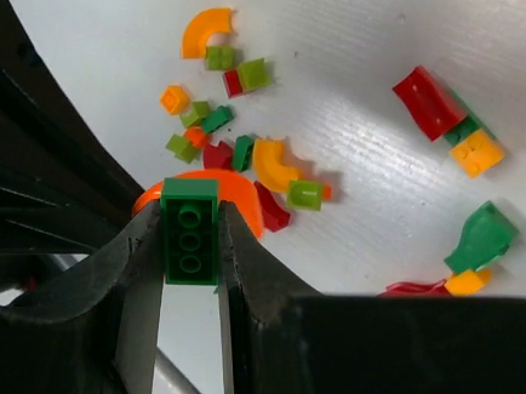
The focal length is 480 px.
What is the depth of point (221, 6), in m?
0.32
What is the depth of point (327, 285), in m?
0.29
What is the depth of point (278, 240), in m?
0.31
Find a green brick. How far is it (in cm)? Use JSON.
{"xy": [189, 200], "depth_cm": 13.1}
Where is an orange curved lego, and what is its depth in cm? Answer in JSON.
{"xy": [213, 21], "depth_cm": 30.6}
